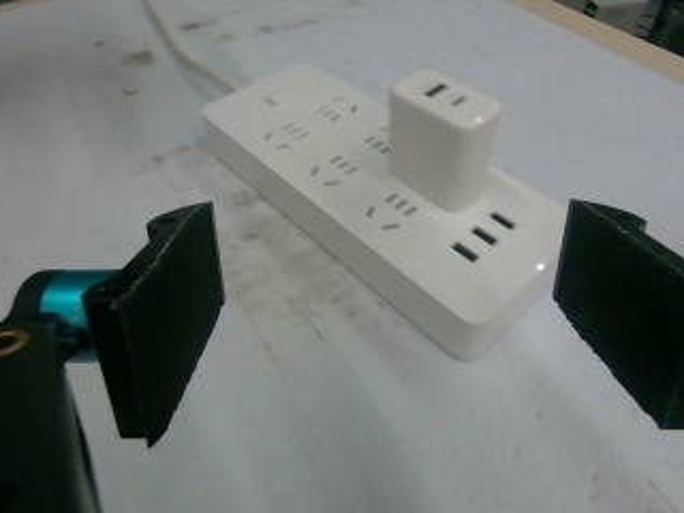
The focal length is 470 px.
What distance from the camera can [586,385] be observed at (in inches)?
7.61

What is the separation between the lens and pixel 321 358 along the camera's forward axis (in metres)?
0.207

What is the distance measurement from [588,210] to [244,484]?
0.495ft

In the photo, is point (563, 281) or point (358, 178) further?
point (358, 178)

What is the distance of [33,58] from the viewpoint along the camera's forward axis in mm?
398

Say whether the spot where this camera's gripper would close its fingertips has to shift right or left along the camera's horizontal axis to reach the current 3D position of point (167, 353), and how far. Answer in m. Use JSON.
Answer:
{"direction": "left", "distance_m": 0.043}

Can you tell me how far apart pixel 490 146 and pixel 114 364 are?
0.178m

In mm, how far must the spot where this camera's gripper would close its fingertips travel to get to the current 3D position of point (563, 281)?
44

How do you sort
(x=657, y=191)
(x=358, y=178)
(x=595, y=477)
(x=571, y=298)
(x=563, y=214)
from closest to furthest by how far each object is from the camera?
1. (x=571, y=298)
2. (x=595, y=477)
3. (x=563, y=214)
4. (x=358, y=178)
5. (x=657, y=191)

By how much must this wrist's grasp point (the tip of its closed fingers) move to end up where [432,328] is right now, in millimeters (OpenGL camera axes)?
(29, -25, -92)

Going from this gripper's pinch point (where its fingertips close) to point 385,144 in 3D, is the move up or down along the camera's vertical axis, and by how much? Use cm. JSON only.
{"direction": "up", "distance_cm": 6.9}

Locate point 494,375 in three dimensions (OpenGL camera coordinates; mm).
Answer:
(66, -51, -198)

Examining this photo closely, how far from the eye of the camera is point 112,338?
7.3cm

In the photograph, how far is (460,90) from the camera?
0.202m

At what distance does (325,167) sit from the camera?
246 mm

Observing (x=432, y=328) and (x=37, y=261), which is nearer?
(x=432, y=328)

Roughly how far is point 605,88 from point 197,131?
0.985 feet

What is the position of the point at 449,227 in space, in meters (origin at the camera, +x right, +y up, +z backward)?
(0.050, 0.013, -0.215)

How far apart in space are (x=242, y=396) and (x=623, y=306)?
15.3cm

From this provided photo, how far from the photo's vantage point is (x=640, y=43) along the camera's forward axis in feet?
1.292

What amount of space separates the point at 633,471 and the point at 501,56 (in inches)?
12.70

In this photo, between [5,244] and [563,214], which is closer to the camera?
[563,214]

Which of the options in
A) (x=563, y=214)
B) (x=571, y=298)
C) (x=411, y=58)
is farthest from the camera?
(x=411, y=58)

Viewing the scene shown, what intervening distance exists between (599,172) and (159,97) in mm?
311

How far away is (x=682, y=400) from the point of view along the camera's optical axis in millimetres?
77

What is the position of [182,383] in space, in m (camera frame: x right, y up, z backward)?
(-0.031, -0.025, -0.092)

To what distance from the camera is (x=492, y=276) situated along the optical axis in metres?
0.196
